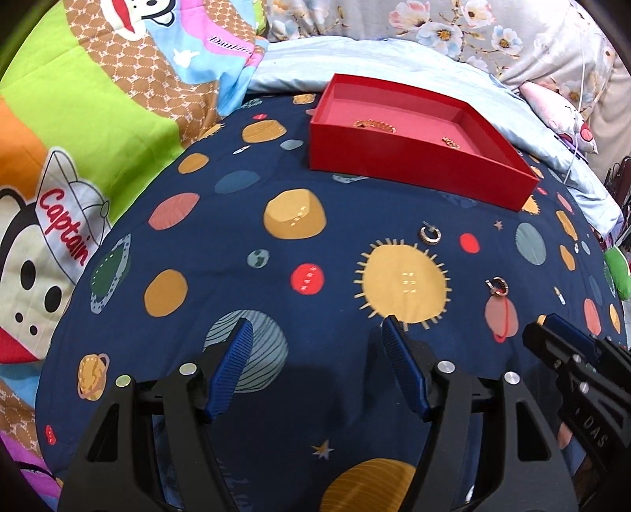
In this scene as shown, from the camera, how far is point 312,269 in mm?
154

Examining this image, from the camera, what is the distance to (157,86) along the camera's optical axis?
0.221 m

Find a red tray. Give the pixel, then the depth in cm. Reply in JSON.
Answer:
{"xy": [414, 167], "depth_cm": 19.2}

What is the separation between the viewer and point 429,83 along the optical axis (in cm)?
39.7

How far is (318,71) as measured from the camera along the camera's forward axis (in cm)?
35.7

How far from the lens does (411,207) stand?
0.627 ft

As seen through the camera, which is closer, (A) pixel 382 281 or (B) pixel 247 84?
(A) pixel 382 281

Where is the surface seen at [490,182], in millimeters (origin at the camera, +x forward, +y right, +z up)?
(182, 168, 71)

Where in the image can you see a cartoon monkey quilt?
[79,157]

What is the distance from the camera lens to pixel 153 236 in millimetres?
165

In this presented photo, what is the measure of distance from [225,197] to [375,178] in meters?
0.135

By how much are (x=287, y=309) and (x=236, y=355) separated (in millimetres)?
49

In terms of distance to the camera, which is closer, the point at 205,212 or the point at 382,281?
the point at 382,281

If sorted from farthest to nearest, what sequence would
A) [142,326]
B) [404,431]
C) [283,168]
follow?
1. [283,168]
2. [142,326]
3. [404,431]

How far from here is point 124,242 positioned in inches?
6.37

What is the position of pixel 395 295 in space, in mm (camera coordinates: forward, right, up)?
(145, 50, -25)

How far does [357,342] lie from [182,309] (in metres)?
0.107

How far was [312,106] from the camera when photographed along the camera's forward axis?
32.7cm

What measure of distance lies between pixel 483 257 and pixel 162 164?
13.50 inches
